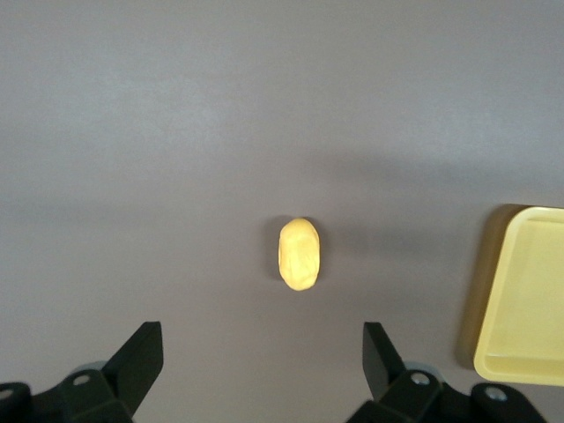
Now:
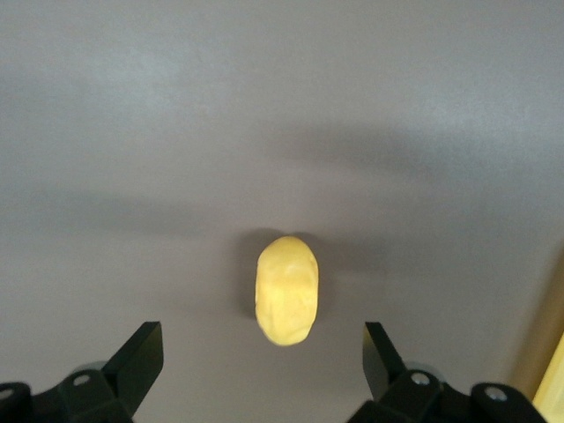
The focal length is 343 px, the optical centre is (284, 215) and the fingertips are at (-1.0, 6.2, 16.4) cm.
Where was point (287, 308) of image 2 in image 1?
[300, 262]
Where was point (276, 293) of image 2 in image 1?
[292, 252]
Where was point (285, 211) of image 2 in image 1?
[298, 204]
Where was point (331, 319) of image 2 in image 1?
[330, 276]
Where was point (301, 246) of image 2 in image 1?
[308, 223]
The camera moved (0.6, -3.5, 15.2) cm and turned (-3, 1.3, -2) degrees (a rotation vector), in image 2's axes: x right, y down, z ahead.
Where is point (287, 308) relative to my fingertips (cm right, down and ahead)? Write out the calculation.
Same point in image 1: (300, 262)
Lens distortion: small
Corrected for the turn = (300, 262) rotated by (3, -1.3, 2) degrees = (291, 244)
Shift in y = 244 - 308 = -64 px
Pixels from centre = 244 - 215 = 29 px
Depth = (focal length · move down - pixels from centre · move ahead) / shift = (343 · (-3.5) - 29 · 15.2) / (-64) = (-1200.5 - 440.8) / (-64) = -1641.3 / (-64) = 25.6 cm
Right of the camera = (x - centre x) · depth / focal length = (287 - 284) · 25.6 / 343 = 0.2 cm
Down from the camera = (y - centre y) · depth / focal length = (308 - 215) · 25.6 / 343 = 6.9 cm
From the fingertips = (right, down, depth) - fingertips = (0.2, 6.9, 25.6) - (-1.0, 6.2, 16.4) = (1.2, 0.7, 9.2) cm
Would closing now pinch that exact spot? no
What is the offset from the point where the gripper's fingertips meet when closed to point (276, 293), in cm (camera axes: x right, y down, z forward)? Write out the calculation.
Same point in image 1: (292, 252)
Lens distortion: small
Corrected for the turn = (292, 252) rotated by (3, -1.3, 2) degrees = (283, 234)
Shift in y = 234 - 293 = -59 px
Pixels from centre = 234 - 215 = 19 px
Depth = (focal length · move down - pixels from centre · move ahead) / shift = (343 · (-3.5) - 19 · 15.2) / (-59) = (-1200.5 - 288.8) / (-59) = -1489.3 / (-59) = 25.2 cm
Right of the camera = (x - centre x) · depth / focal length = (276 - 284) · 25.2 / 343 = -0.6 cm
Down from the camera = (y - centre y) · depth / focal length = (293 - 215) · 25.2 / 343 = 5.7 cm
From the fingertips = (right, down, depth) - fingertips = (-0.6, 5.7, 25.2) - (-1.0, 6.2, 16.4) = (0.4, -0.5, 8.8) cm
Would closing now pinch that exact spot? no
